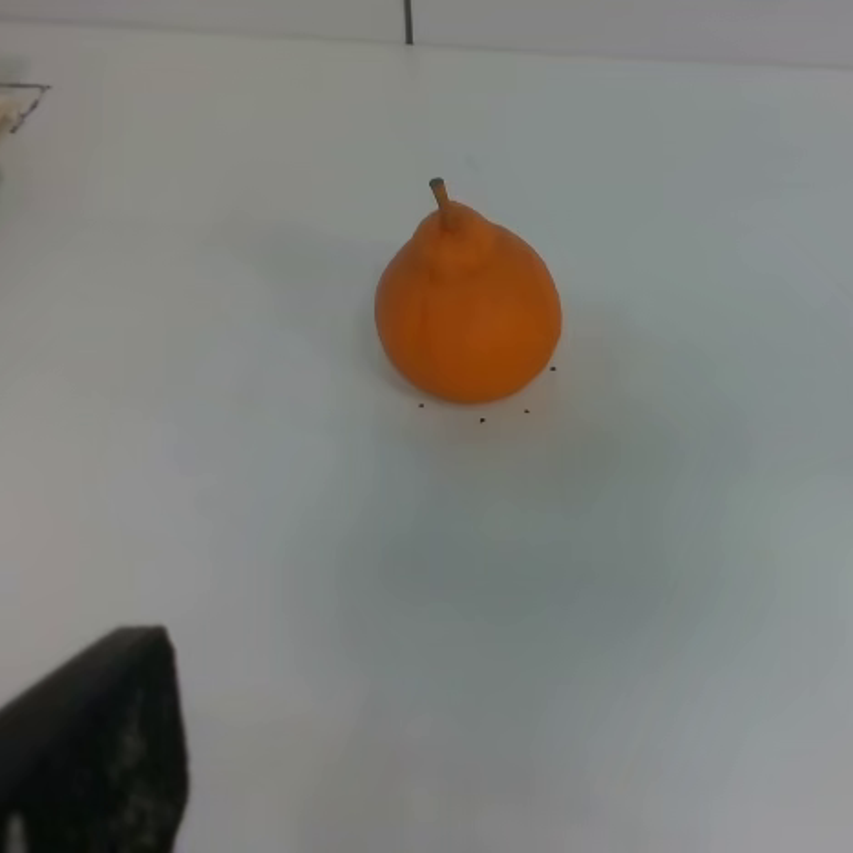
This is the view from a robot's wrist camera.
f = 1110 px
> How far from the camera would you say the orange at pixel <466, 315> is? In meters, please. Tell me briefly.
The orange at pixel <466, 315> lies at roughly 0.462 m from the camera.
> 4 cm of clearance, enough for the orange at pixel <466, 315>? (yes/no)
no
